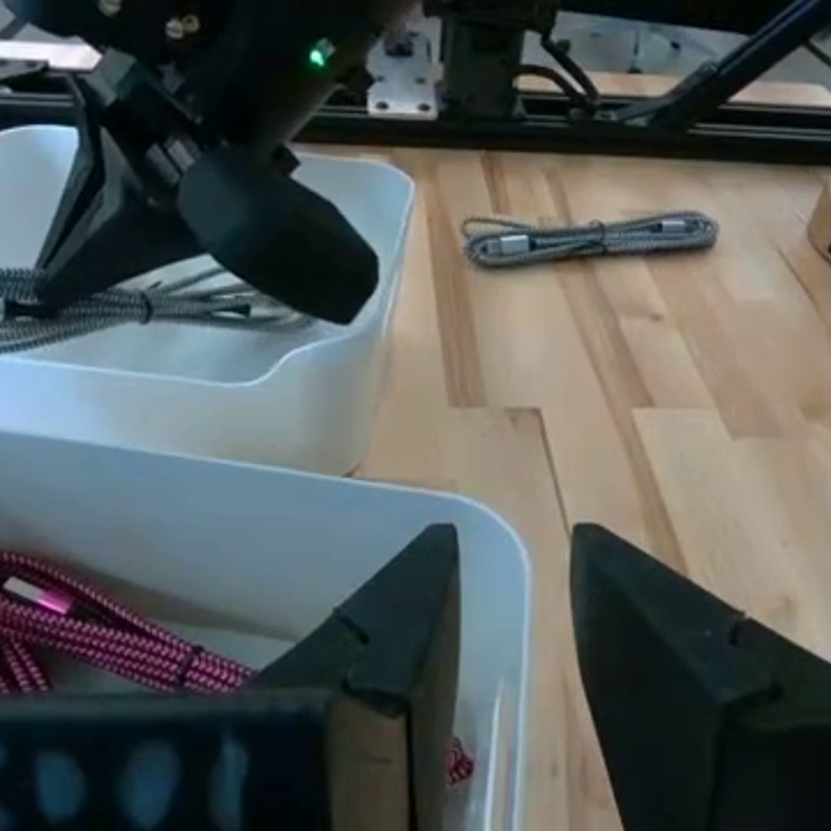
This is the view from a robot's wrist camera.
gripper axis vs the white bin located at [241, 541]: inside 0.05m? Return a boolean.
false
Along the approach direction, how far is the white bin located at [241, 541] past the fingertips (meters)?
0.106m
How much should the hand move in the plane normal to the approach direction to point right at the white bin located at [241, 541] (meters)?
left 0.074m, down 0.056m
